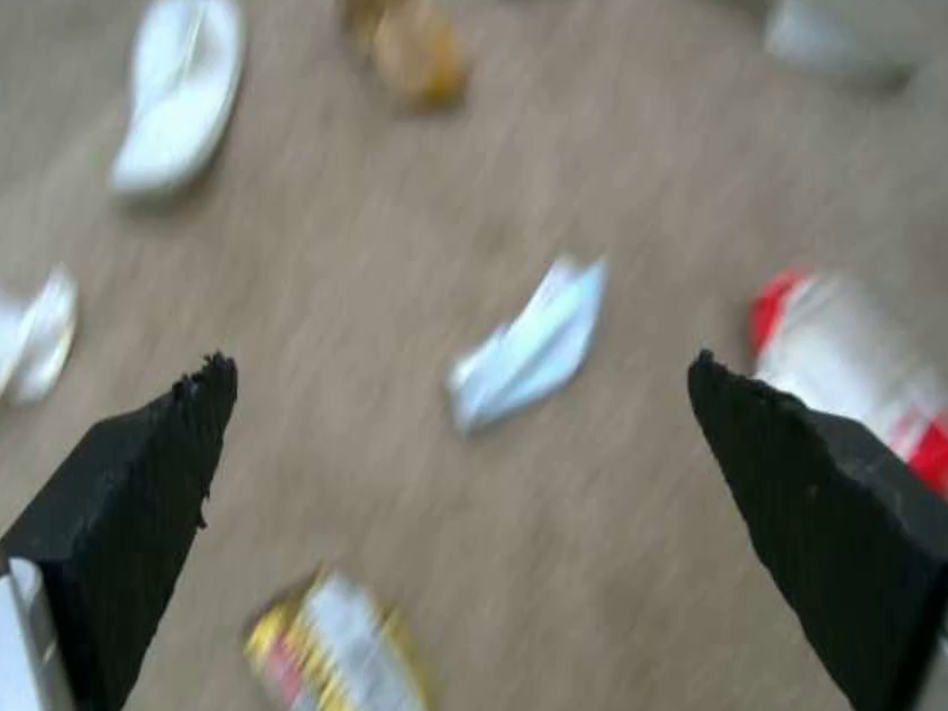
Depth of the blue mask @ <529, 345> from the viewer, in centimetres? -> 41.4
